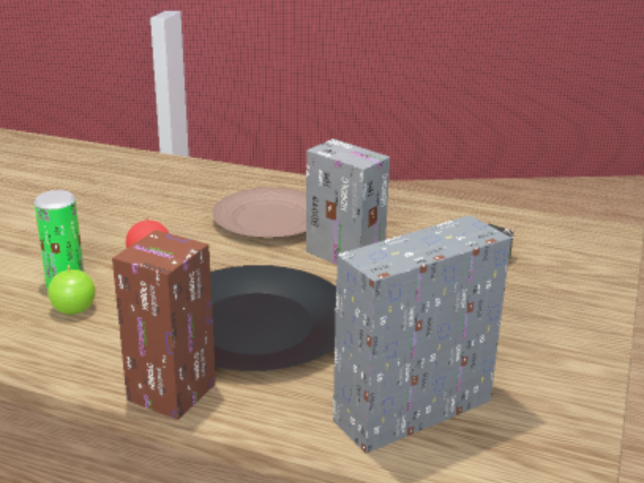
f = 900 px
Q1. I want to know how far the plate seen at <270, 318> is from the camera. (in cm)
A1. Roughly 114.3 centimeters

Q2. Quick one: depth of pixel <521, 336>? (in cm)
A2. Roughly 112.4 centimeters

Q3. Which one is deeper in the image, the can seen at <59, 232> or pixel <396, 428>?
A3. The can seen at <59, 232>

Q4. How far into the scene is the box seen at <344, 199>, counting from the camera? (in cm)
A4. Roughly 122.0 centimeters

Q5. Compute the norm of the vector from the plate seen at <270, 318> to the box seen at <344, 199>. (in cm)
A5. Roughly 19.7 centimeters

Q6. Find the distance between pixel <185, 259> and the camera. (in cm)
A6. Roughly 90.6 centimeters

Q7. Please tell me whether pixel <161, 209> or pixel <319, 335> is farther from the camera.
A7. Pixel <161, 209>

Q8. Is pixel <370, 321> nearer than 200 centimeters to the camera or not? Answer yes or no.
A8. Yes

